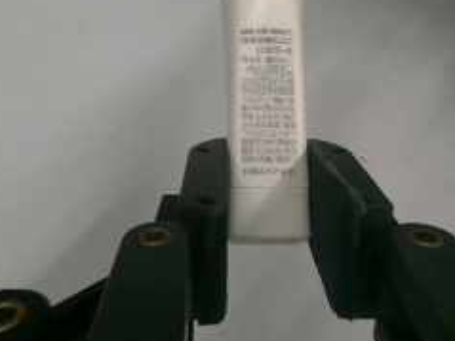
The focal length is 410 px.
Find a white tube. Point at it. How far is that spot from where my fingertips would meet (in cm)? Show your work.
Where the fingertips would meet: at (275, 179), depth: about 11.2 cm
White tube: at (267, 86), depth: about 10.3 cm
Forward = object depth - fingertip depth = 10.3 - 11.2 = -0.9 cm
Right of the fingertips: about -0.3 cm
Down from the fingertips: about -2.3 cm
Straight-line distance = sqrt(forward^2 + right^2 + down^2) = sqrt((-0.9)^2 + (-0.3)^2 + (-2.3)^2) = 2.5 cm
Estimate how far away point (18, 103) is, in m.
0.174
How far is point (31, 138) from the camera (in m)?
0.168
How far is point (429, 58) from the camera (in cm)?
23.4
